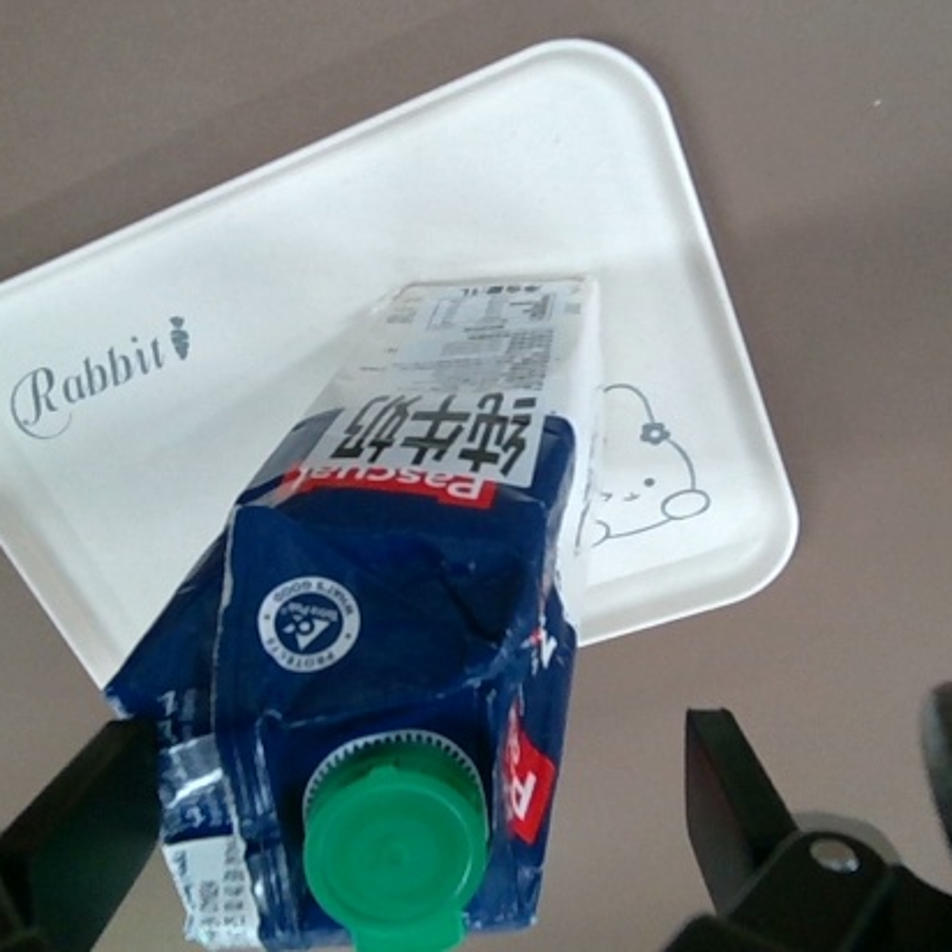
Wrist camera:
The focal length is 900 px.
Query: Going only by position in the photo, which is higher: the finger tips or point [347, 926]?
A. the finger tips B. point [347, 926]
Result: A.
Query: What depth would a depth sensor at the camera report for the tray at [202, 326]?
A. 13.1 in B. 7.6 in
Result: A.
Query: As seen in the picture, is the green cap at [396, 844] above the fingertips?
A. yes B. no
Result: B.
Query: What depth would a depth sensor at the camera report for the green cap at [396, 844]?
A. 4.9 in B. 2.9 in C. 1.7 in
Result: A.
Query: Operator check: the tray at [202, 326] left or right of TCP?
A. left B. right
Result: A.
